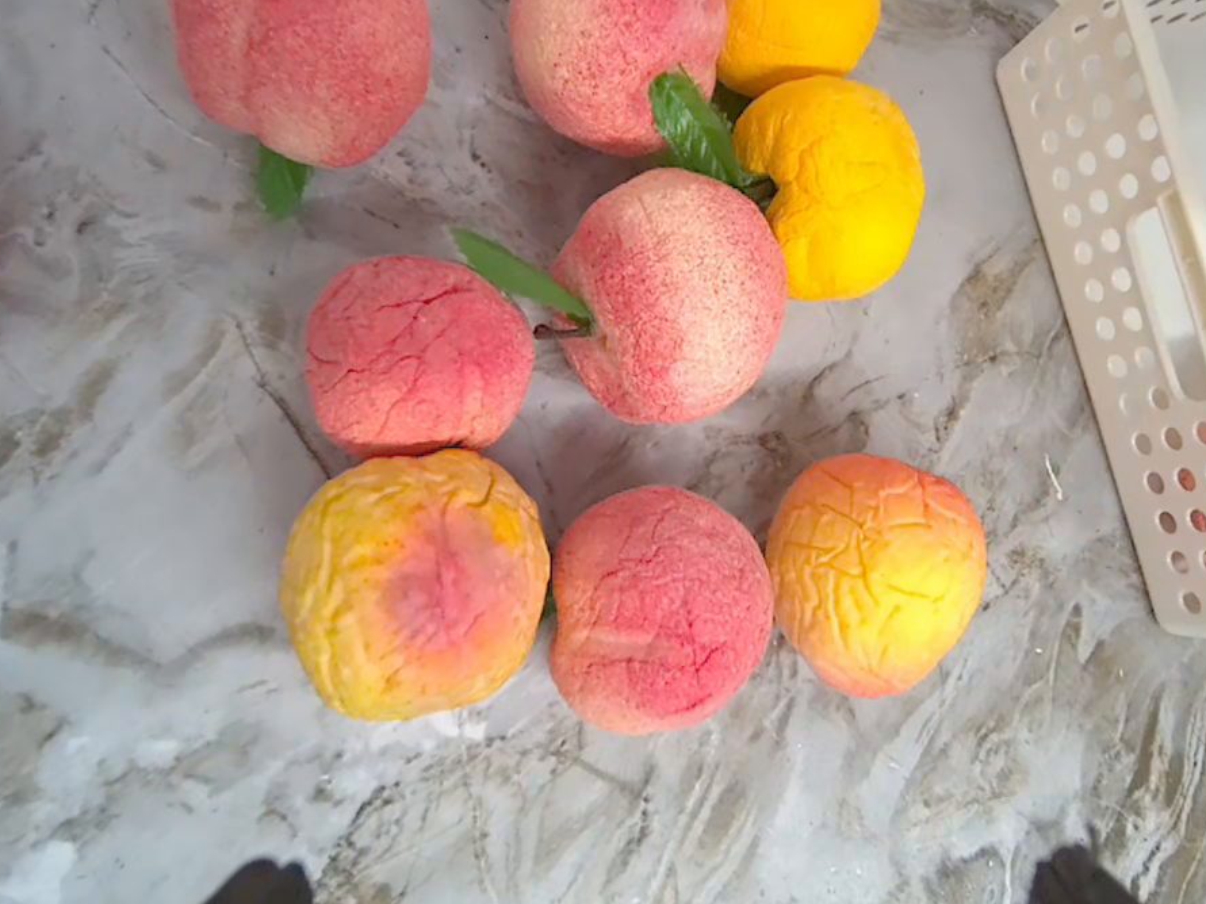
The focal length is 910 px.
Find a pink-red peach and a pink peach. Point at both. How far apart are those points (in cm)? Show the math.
Pink-red peach: at (299, 10), depth: about 23.8 cm
Pink peach: at (661, 579), depth: about 24.4 cm
Offset across the image: about 17.0 cm
Depth offset = 24.4 - 23.8 = 0.6 cm
Total distance = sqrt(offset across the image^2 + depth offset^2) = sqrt(17.0^2 + 0.6^2) = 17.0 cm
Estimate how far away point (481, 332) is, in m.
0.246
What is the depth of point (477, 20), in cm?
32.4
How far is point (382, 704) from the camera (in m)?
0.227
